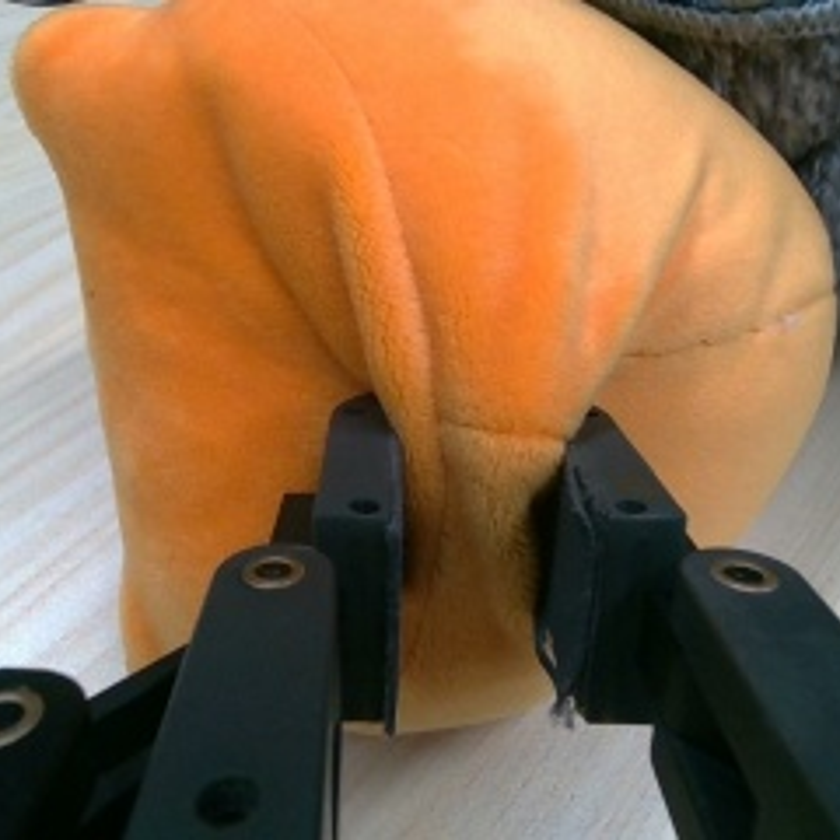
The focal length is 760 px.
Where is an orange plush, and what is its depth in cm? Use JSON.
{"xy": [421, 201], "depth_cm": 9.9}
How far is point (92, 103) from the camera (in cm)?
9.3
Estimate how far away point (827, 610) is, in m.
0.065
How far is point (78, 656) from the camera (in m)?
0.146
